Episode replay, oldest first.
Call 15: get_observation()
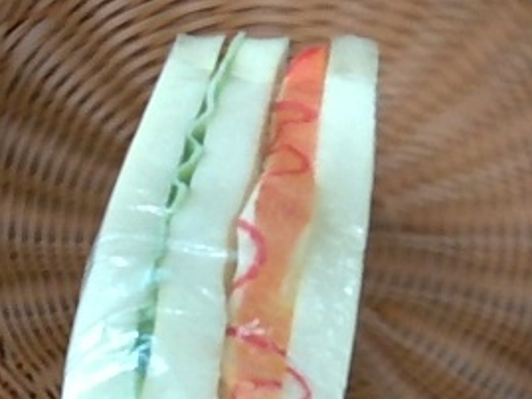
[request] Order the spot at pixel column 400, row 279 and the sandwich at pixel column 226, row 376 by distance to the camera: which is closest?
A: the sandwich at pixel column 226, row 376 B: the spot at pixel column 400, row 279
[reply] A
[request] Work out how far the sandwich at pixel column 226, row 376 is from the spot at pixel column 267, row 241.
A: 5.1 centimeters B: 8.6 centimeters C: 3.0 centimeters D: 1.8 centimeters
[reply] C
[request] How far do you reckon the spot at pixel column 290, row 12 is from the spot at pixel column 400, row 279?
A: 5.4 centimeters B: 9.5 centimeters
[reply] B
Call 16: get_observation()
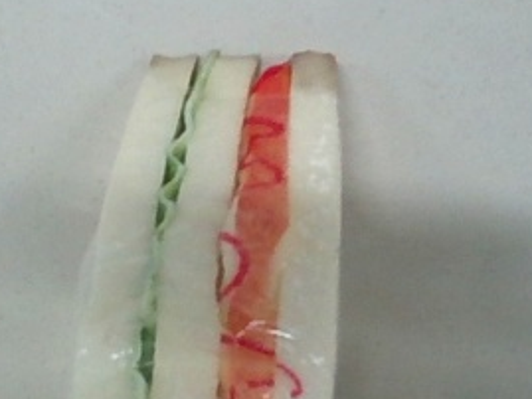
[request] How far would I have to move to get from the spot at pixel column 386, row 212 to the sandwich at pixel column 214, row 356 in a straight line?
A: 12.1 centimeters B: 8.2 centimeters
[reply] B
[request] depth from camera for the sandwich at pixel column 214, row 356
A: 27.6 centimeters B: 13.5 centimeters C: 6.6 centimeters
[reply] B
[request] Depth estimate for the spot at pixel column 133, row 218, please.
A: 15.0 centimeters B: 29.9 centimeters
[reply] A
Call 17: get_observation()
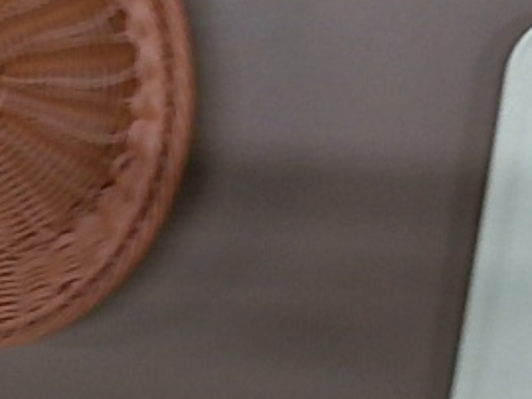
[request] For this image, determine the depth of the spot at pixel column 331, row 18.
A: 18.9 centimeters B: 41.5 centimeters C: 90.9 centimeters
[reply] B
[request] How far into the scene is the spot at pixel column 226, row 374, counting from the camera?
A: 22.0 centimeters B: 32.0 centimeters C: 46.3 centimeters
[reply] C
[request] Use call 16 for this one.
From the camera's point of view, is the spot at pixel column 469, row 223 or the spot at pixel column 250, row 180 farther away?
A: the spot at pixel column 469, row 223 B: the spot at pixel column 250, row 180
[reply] A
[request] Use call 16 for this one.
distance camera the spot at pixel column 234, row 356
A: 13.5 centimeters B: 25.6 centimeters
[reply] A
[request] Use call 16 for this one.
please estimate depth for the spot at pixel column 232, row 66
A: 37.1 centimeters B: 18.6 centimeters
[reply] B
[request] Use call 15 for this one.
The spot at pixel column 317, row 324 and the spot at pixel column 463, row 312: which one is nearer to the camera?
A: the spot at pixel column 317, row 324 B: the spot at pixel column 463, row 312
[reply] A
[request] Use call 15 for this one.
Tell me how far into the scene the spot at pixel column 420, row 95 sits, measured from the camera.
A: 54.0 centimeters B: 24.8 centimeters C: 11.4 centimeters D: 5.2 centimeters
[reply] B
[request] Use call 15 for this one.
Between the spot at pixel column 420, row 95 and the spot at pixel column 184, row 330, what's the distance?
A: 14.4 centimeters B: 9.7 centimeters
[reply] A
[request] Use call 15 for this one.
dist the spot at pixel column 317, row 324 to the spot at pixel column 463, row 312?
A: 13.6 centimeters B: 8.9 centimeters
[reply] A
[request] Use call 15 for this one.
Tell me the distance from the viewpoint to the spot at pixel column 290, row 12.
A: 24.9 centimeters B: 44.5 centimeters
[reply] A
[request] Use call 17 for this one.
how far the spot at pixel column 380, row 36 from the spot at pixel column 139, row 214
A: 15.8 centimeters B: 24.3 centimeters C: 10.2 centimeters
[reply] A
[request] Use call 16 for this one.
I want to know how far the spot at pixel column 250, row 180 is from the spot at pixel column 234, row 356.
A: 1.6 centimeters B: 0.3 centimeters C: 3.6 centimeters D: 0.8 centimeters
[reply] C
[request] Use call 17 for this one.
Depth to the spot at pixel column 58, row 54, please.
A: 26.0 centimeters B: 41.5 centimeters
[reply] B
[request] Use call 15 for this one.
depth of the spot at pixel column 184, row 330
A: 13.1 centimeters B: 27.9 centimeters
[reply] A
